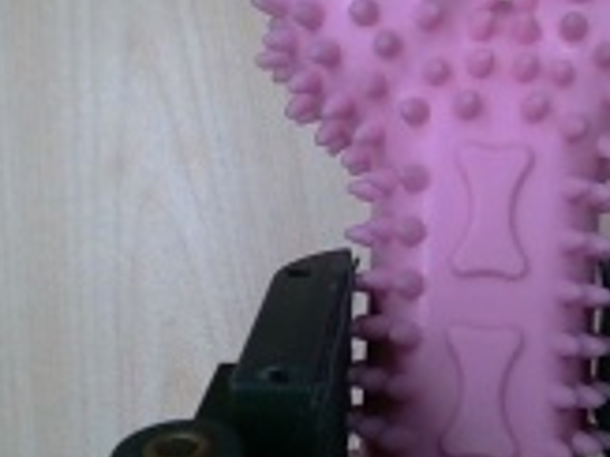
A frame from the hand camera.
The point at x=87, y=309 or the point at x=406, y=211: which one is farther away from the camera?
the point at x=87, y=309
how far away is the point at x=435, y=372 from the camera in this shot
77mm
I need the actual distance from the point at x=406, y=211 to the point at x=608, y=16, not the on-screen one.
28mm
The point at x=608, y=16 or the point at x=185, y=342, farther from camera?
the point at x=185, y=342
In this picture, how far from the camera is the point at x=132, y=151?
206mm
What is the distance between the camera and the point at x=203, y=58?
207mm
